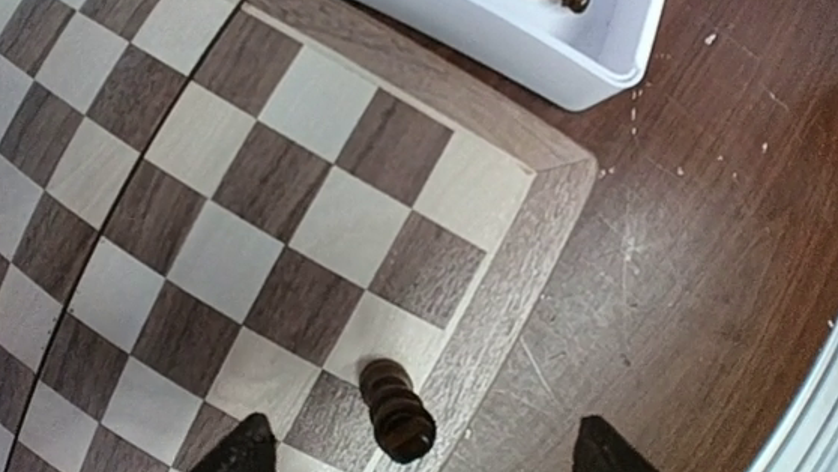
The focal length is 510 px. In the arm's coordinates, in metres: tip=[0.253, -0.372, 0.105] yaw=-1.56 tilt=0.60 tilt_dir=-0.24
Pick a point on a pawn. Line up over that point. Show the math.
Pawn: pixel (404, 429)
Going straight down, the gripper lands at: (410, 412)
Offset right in the picture: about -0.001 m
Offset up in the picture: about -0.004 m
Picture right, in the arm's axes = (cos(yaw), sin(yaw)) = (cos(-1.56), sin(-1.56)) = (0.011, -1.000)
Picture up, in the arm's axes = (-sin(yaw), cos(yaw)) = (1.000, 0.011)
Move = offset right * picture right + offset up * picture up = -0.001 * (0.011, -1.000) + (-0.004) * (1.000, 0.011) = (-0.004, 0.001) m
Target = tip + move = (0.253, -0.372) + (-0.004, 0.001) = (0.249, -0.371) m
Distance to move = sqrt((-0.004)^2 + 0.001^2) = 0.004 m
Lined up before the move (within 0.02 m)? 0.004 < 0.02, so yes
